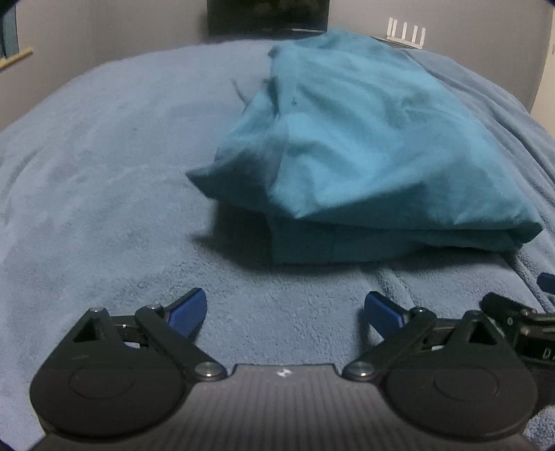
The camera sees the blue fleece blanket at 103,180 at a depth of 19.8 centimetres.
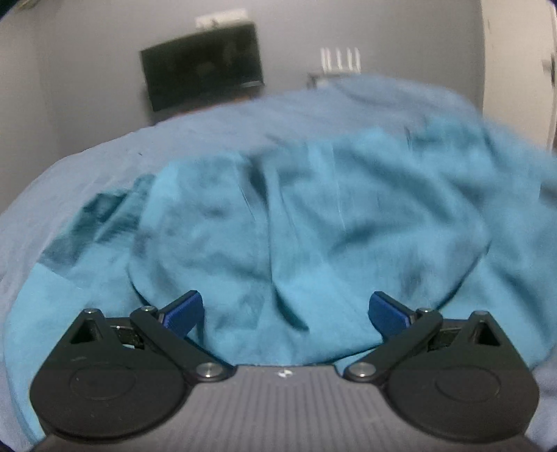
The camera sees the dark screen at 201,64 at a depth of 131.7 centimetres.
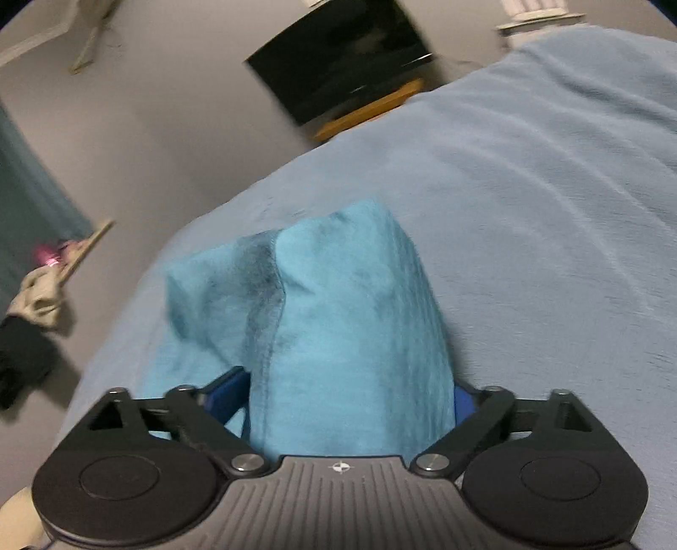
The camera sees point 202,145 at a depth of 176.2 centimetres.
